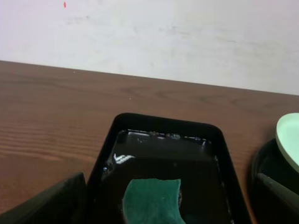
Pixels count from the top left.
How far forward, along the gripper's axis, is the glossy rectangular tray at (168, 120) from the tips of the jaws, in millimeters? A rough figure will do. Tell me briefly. Roughly 233 millimetres.
